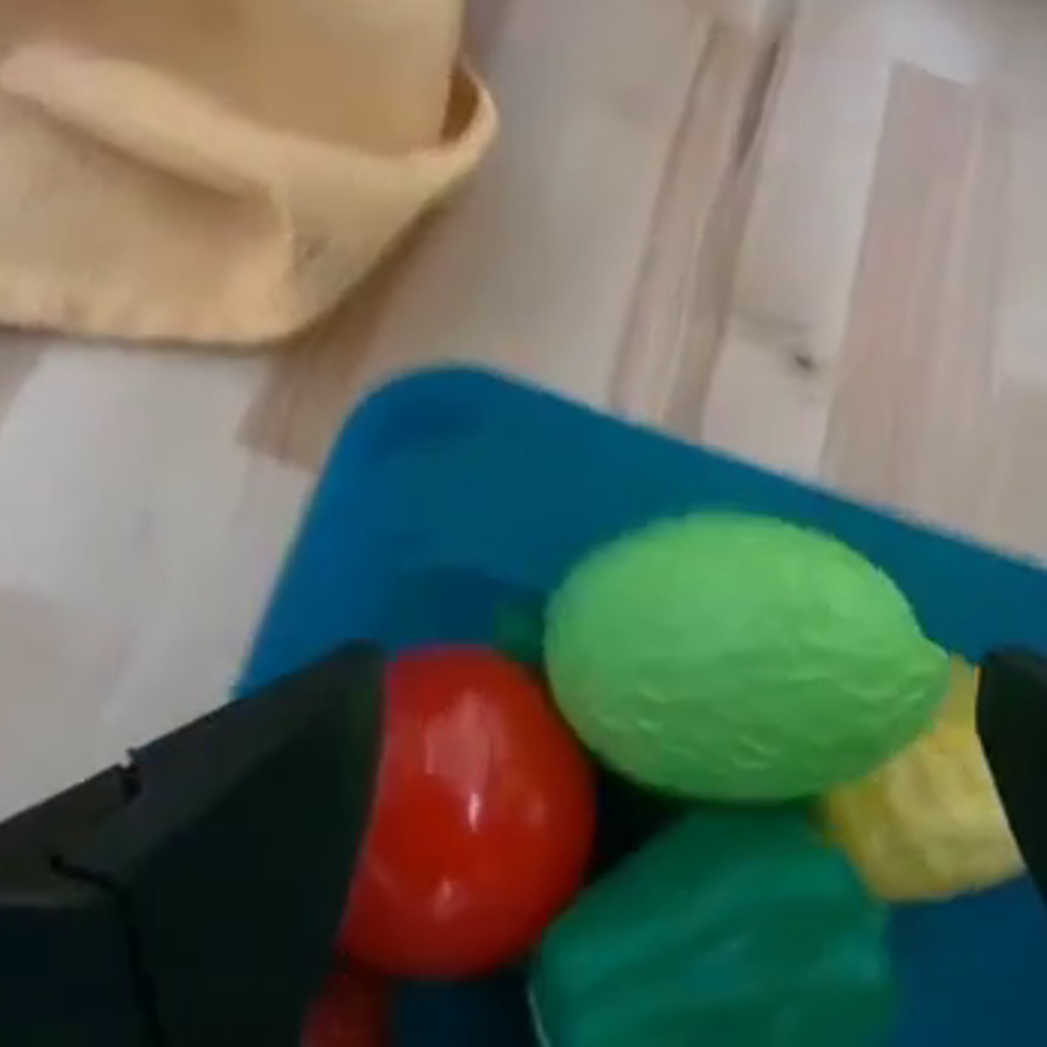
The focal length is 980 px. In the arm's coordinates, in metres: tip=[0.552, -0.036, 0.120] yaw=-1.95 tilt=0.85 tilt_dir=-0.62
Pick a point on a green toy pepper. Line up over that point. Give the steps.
Green toy pepper: at (720, 946)
Spot straight below the gripper: (570, 788)
Offset right in the picture ~ 0.022 m
Offset up in the picture ~ -0.023 m
Picture right, in the arm's axes = (cos(yaw), sin(yaw)) = (cos(-1.95), sin(-1.95)) = (-0.370, -0.929)
Picture up, in the arm's axes = (-sin(yaw), cos(yaw)) = (0.929, -0.370)
Move = offset right * picture right + offset up * picture up = 0.022 * (-0.370, -0.929) + (-0.023) * (0.929, -0.370) = (-0.030, -0.012) m
New position = tip + move = (0.552, -0.036) + (-0.030, -0.012) = (0.522, -0.048) m
Distance to move = sqrt((-0.030)**2 + (-0.012)**2) = 0.032 m
Already lined up (within 0.02 m)? 0.032 >= 0.02, so no
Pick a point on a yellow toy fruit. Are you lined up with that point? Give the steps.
Yellow toy fruit: at (913, 819)
Spot straight below the gripper: (570, 788)
Offset right in the picture ~ 0.058 m
Offset up in the picture ~ -0.004 m
Picture right, in the arm's axes = (cos(yaw), sin(yaw)) = (cos(-1.95), sin(-1.95)) = (-0.370, -0.929)
Picture up, in the arm's axes = (-sin(yaw), cos(yaw)) = (0.929, -0.370)
Move = offset right * picture right + offset up * picture up = 0.058 * (-0.370, -0.929) + (-0.004) * (0.929, -0.370) = (-0.025, -0.052) m
New position = tip + move = (0.552, -0.036) + (-0.025, -0.052) = (0.527, -0.088) m
Distance to move = sqrt((-0.025)**2 + (-0.052)**2) = 0.058 m
Lined up (within 0.02 m)? 0.058 >= 0.02, so no
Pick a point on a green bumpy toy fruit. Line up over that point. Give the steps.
Green bumpy toy fruit: at (747, 666)
Spot straight below the gripper: (570, 788)
Offset right in the picture ~ 0.023 m
Offset up in the picture ~ 0.016 m
Picture right, in the arm's axes = (cos(yaw), sin(yaw)) = (cos(-1.95), sin(-1.95)) = (-0.370, -0.929)
Picture up, in the arm's axes = (-sin(yaw), cos(yaw)) = (0.929, -0.370)
Move = offset right * picture right + offset up * picture up = 0.023 * (-0.370, -0.929) + 0.016 * (0.929, -0.370) = (0.006, -0.027) m
New position = tip + move = (0.552, -0.036) + (0.006, -0.027) = (0.558, -0.063) m
Distance to move = sqrt(0.006**2 + (-0.027)**2) = 0.028 m
Already lined up (within 0.02 m)? 0.028 >= 0.02, so no
